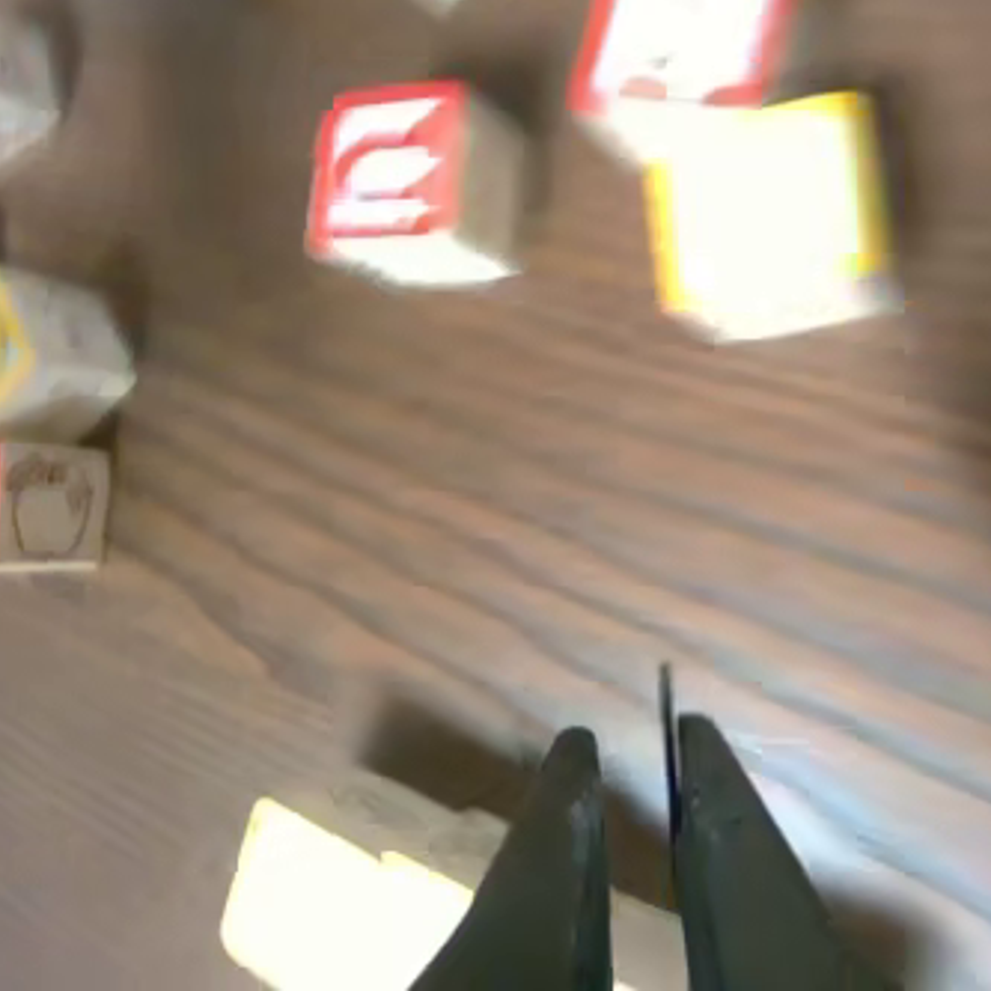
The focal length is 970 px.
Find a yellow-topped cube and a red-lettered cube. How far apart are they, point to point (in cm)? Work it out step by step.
Yellow-topped cube: at (769, 191), depth ≈ 15.4 cm
Red-lettered cube: at (418, 147), depth ≈ 18.2 cm
Offset in the image plane ≈ 6.4 cm
Depth offset = 18.2 − 15.4 = 2.8 cm
Total distance = √(offset in the image plane² + depth offset²) = √(6.4² + 2.8²) = 7.0 cm
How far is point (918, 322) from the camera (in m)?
0.173
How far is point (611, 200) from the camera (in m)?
0.199
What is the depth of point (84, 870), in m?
0.240
